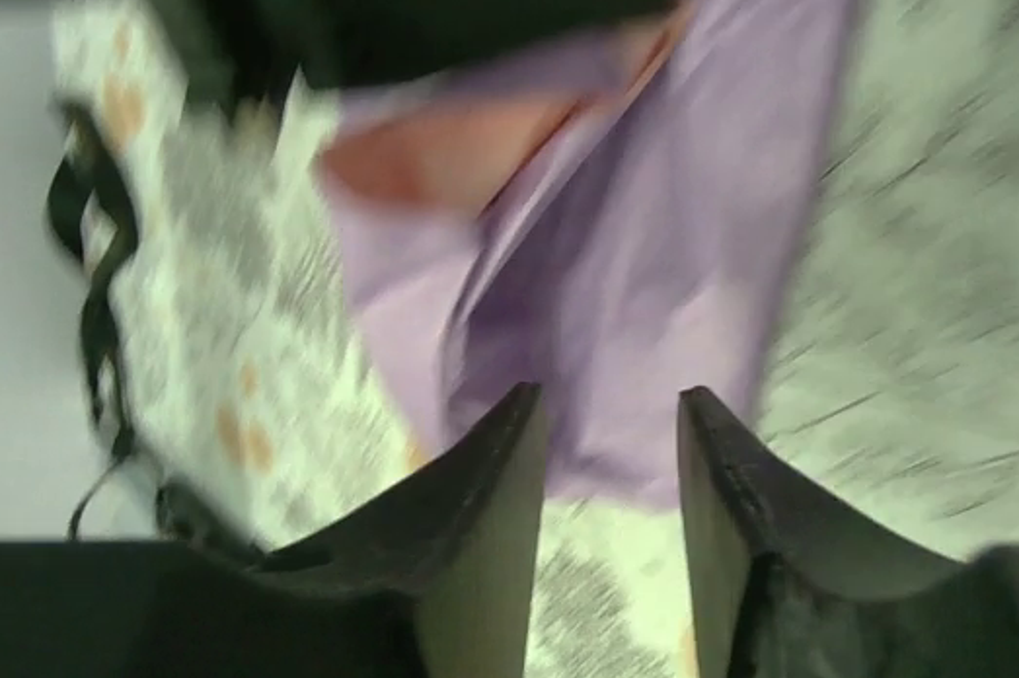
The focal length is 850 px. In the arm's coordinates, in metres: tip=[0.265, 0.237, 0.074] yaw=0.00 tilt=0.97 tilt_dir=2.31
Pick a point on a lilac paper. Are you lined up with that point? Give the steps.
Lilac paper: at (599, 295)
Where the gripper would land if it went straight down: (825, 329)
Gap right in the image ≈ -0.066 m
Gap up in the image ≈ 0.000 m
Image right, in the arm's axes = (cos(yaw), sin(yaw)) = (cos(0.00), sin(0.00)) = (1.000, 0.000)
Image up, in the arm's axes = (-sin(yaw), cos(yaw)) = (0.000, 1.000)
Move = gap right * image right + gap up * image up = -0.066 * (1.000, 0.000) + 0.000 * (0.000, 1.000) = (-0.066, 0.000) m
Target = tip + move = (0.265, 0.237) + (-0.066, 0.000) = (0.199, 0.237) m
Length of the move = sqrt((-0.066)^2 + 0.000^2) = 0.066 m
Lined up (within 0.02 m)? 0.066 >= 0.02, so no
